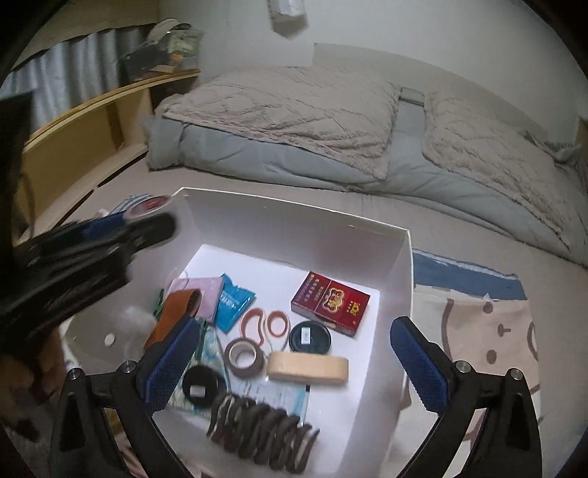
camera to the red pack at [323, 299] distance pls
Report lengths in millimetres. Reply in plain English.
From the viewpoint of this photo, the red pack at [323, 299] is 275 mm away.
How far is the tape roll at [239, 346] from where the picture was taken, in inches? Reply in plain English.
Seen from the camera, the tape roll at [239, 346] lies at a depth of 8.8 in.
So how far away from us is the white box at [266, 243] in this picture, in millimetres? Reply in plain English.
The white box at [266, 243] lies at roughly 317 mm from the camera.
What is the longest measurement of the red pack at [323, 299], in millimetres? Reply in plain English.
The estimated length of the red pack at [323, 299] is 86 mm.
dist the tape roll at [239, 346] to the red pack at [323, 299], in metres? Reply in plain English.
The red pack at [323, 299] lies at a distance from the tape roll at [239, 346] of about 0.115 m.
